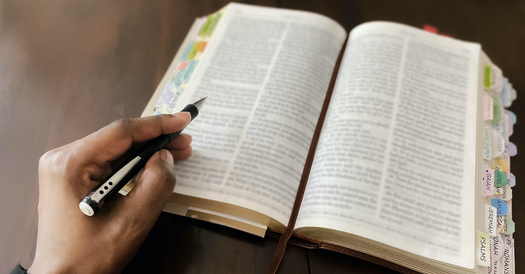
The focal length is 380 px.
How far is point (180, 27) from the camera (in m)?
0.444
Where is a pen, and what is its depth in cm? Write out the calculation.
Location: (131, 167)
Opposite edges: (82, 211), (206, 97)
Span in pixels = √((206 − 82)² + (211 − 97)²) = 168 px
Real span ≈ 11.7 cm
Distance from the camera = focal length × real span / span in pixels = 380 × 11.7 / 168 = 26.5 cm
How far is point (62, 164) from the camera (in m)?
0.260
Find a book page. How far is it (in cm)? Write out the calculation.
Location: (400, 143)
Opposite edges: (394, 247), (404, 26)
Span in pixels = √((404 − 394)² + (247 − 26)²) = 221 px
Real span ≈ 18.9 cm
Distance from the camera = focal length × real span / span in pixels = 380 × 18.9 / 221 = 32.5 cm
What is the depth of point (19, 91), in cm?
37.7
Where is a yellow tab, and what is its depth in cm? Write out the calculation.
Location: (482, 248)
Opposite edges: (482, 232), (483, 265)
Span in pixels = √((483 − 482)² + (265 − 232)²) = 33 px
Real span ≈ 2.5 cm
Distance from the camera = focal length × real span / span in pixels = 380 × 2.5 / 33 = 28.8 cm
